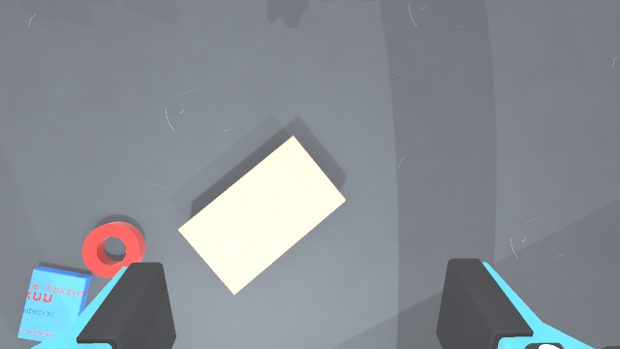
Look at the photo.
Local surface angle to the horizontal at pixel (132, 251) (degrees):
0°
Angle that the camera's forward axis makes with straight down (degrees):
6°
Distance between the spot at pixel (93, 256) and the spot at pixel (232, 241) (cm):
16.0cm
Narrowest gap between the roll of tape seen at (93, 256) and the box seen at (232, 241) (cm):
5.5cm
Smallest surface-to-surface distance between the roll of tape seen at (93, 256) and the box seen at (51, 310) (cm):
1.2cm
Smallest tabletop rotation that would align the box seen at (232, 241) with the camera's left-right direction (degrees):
40°
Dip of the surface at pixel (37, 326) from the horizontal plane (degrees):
0°
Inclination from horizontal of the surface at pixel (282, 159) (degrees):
0°
